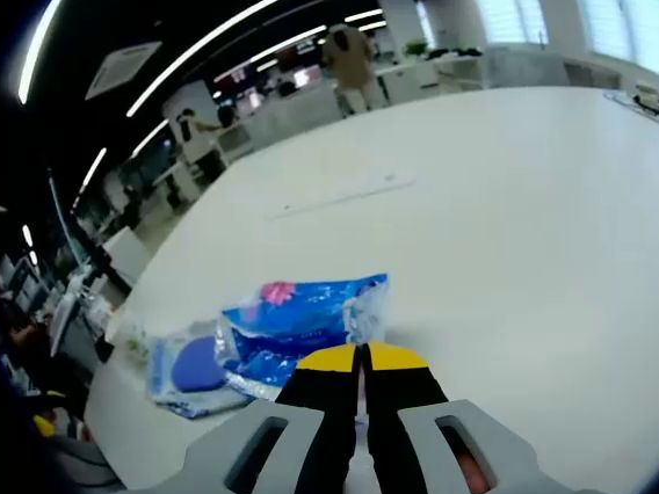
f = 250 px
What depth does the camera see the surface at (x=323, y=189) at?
roughly 18.2 in

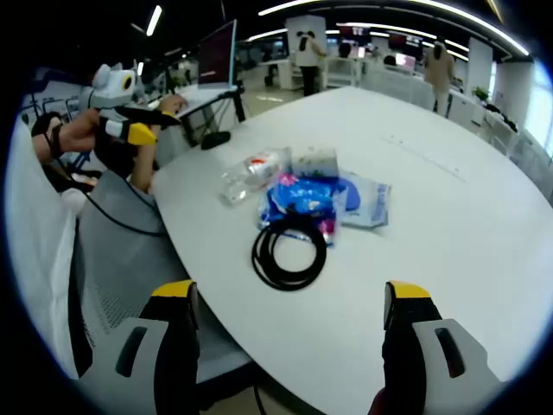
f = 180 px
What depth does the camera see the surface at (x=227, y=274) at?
roughly 9.4 in

